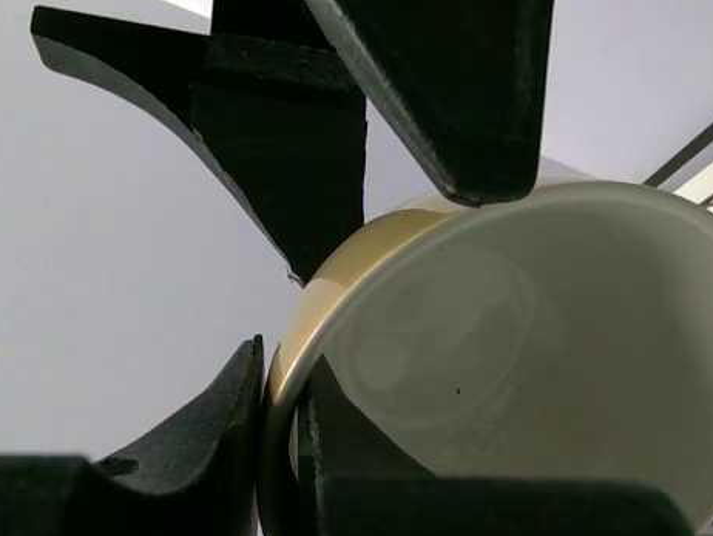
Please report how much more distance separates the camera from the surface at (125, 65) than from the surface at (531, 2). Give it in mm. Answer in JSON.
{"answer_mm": 80}
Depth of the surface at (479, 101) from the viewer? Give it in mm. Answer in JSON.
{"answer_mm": 82}
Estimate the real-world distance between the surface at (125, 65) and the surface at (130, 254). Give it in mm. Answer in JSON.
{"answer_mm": 514}
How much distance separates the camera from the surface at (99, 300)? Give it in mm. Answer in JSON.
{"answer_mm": 623}
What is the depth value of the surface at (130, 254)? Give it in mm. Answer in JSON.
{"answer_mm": 646}
